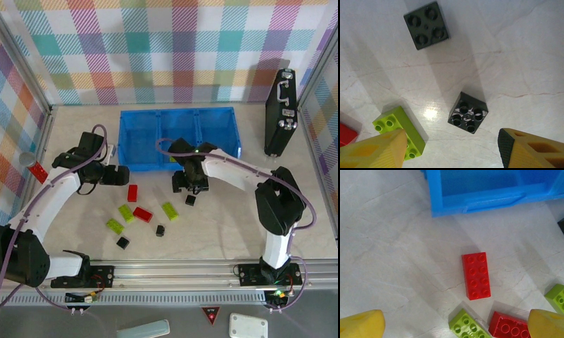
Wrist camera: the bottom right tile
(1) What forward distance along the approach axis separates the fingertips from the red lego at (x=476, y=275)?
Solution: 11cm forward.
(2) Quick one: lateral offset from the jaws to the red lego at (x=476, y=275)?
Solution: It's 3cm to the right.
